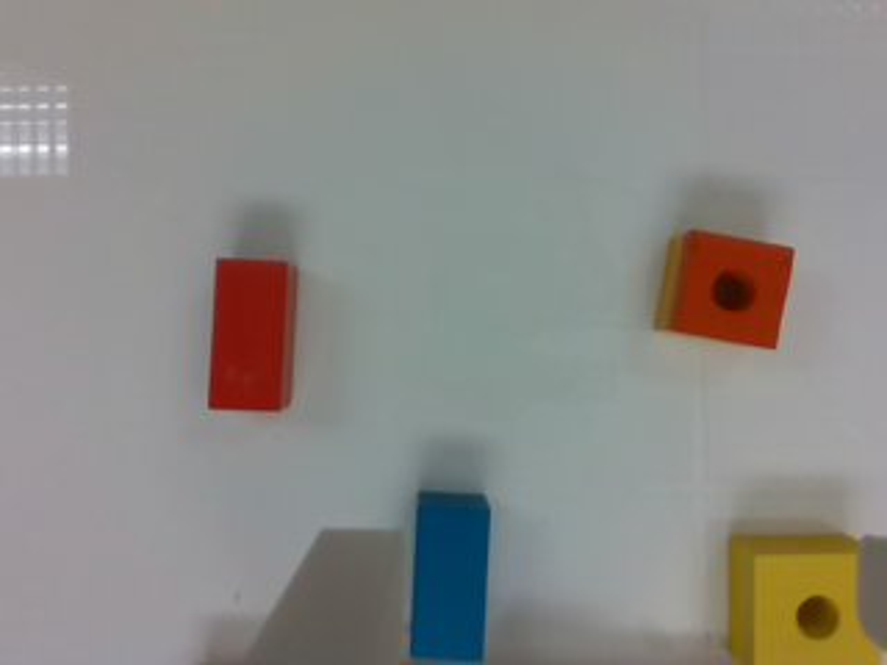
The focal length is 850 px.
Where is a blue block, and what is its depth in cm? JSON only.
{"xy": [453, 574], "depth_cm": 33.4}
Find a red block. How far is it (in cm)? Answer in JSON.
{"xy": [253, 333], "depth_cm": 33.4}
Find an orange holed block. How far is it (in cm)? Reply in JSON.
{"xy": [724, 289], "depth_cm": 34.5}
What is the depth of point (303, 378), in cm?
36.2
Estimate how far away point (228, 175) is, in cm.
36.0
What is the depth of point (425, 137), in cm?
35.9
